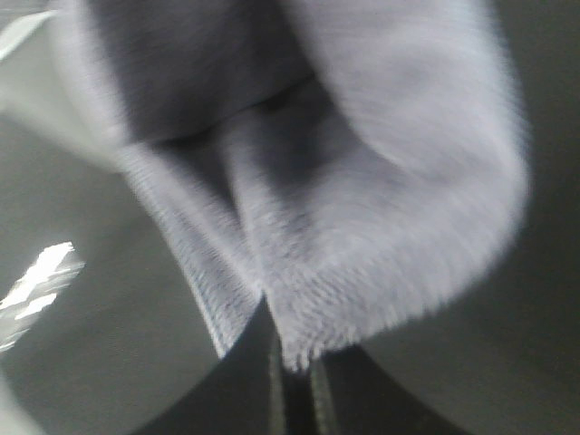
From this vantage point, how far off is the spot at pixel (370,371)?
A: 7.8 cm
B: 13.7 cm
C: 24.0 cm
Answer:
A: 7.8 cm
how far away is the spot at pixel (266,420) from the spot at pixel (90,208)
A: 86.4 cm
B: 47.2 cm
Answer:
B: 47.2 cm
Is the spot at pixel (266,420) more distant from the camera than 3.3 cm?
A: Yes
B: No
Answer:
A: Yes
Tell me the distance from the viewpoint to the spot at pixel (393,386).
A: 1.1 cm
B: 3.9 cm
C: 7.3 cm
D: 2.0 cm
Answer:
C: 7.3 cm
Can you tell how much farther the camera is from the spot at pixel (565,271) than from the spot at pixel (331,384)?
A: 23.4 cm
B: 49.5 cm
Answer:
A: 23.4 cm
